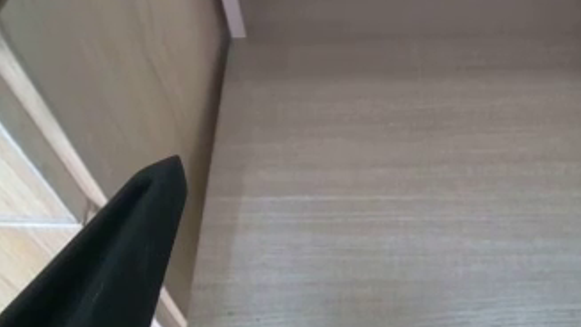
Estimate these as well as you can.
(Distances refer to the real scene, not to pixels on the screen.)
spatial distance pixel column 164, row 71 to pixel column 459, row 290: 285 millimetres
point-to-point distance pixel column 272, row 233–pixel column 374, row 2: 302 millimetres
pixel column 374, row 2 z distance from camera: 642 millimetres
